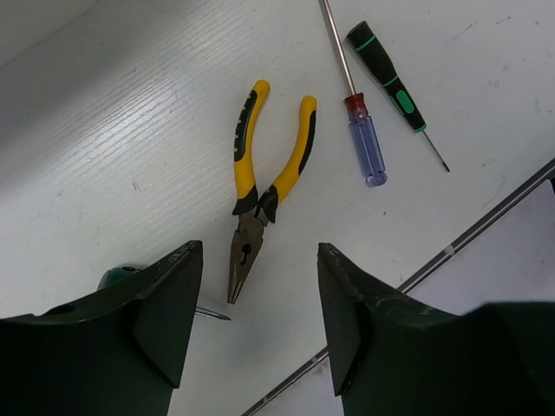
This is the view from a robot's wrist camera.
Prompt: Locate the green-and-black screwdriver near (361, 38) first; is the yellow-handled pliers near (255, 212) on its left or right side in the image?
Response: left

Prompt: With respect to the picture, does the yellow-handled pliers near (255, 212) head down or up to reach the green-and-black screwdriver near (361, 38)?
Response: up

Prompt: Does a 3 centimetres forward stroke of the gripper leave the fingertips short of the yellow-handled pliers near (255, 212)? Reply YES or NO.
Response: YES

